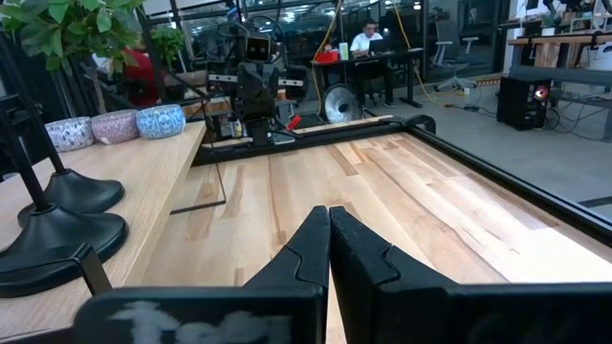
please estimate depth for the spot at (x=523, y=102)
=> 298.0cm
Camera-to-spot at (x=359, y=261) range?
=> 6.9cm
Based on this photo, what's the distance between the spot at (x=523, y=102) and the spot at (x=359, y=261)?
=> 365.7cm
i need the depth for the spot at (x=445, y=71)
=> 482.3cm
So how far away from us is the spot at (x=571, y=27) in this picture?
=> 292.1cm
Which sits further from the lens, the spot at (x=457, y=245) or the spot at (x=345, y=246)?
=> the spot at (x=457, y=245)
